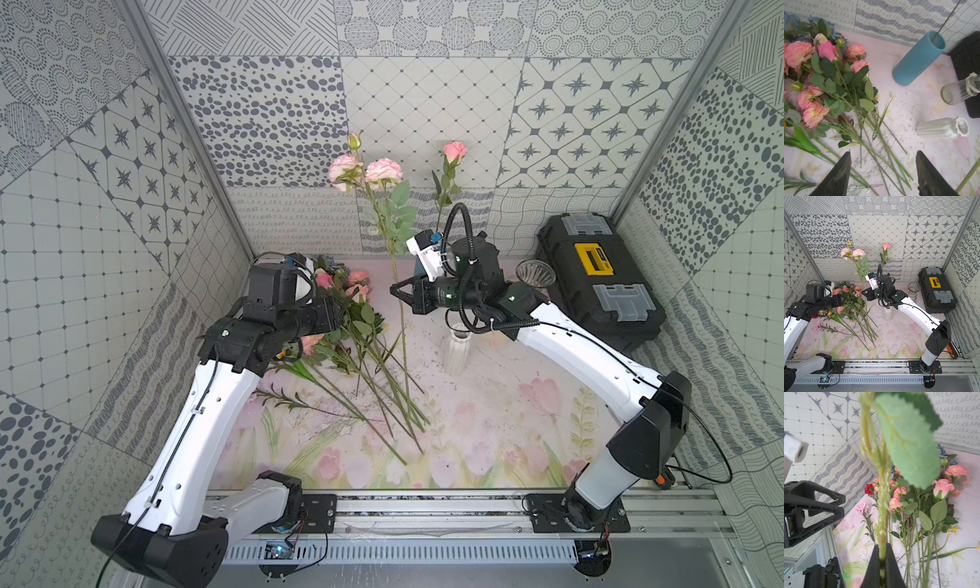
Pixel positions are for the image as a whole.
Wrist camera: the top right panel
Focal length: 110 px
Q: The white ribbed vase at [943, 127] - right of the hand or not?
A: yes
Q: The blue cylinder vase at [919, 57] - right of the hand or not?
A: yes
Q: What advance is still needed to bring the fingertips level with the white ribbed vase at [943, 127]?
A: approximately 19.3 centimetres
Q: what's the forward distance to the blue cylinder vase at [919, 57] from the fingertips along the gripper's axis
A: approximately 30.0 centimetres
